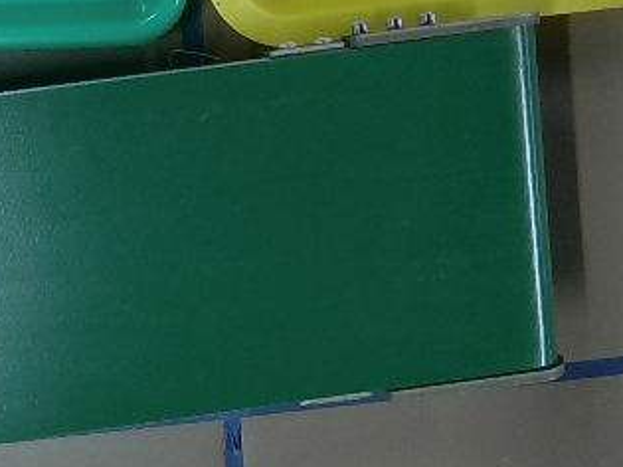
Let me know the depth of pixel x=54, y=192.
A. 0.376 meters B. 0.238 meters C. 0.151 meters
A. 0.376 meters
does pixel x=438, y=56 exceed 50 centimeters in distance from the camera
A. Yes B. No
B. No
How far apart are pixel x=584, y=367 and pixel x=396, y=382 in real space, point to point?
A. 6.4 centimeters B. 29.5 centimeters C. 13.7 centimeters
C. 13.7 centimeters
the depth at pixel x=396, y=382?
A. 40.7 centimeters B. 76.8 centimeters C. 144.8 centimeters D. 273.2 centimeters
A. 40.7 centimeters
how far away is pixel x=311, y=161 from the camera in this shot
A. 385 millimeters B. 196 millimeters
A. 385 millimeters
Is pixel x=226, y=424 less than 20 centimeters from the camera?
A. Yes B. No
B. No
